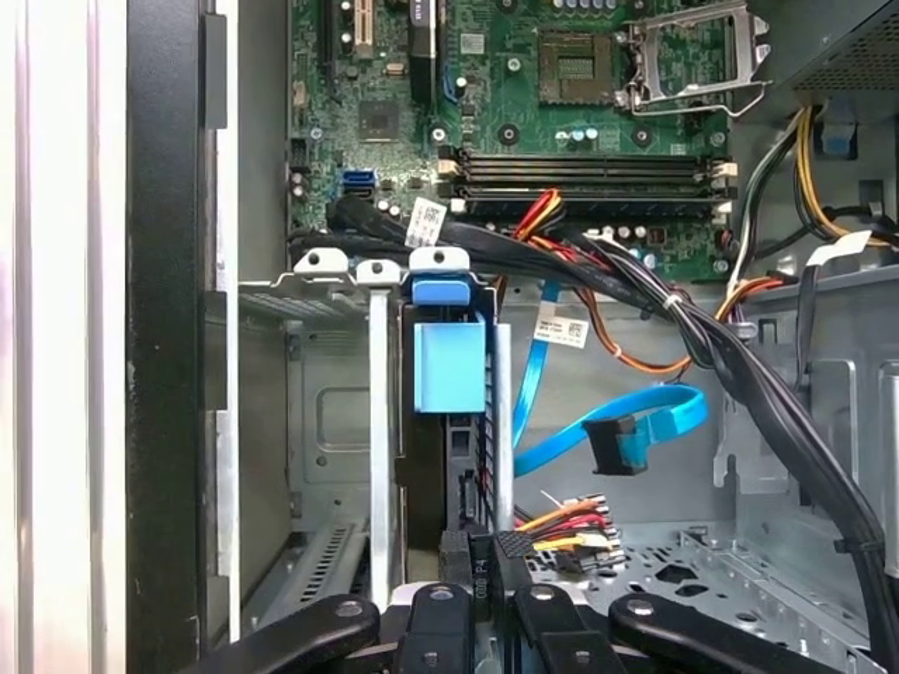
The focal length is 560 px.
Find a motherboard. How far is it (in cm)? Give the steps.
Pixel: (472, 106)
Opposite edges: (290, 141), (728, 141)
Size in the image = 728 − 290 = 438 px
Real size ≈ 24.1 cm
Distance from the camera = focal length × real size / size in the image = 560 × 24.1 / 438 = 30.8 cm
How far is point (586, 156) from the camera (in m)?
0.300
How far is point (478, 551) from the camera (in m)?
0.158
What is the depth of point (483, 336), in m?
0.165
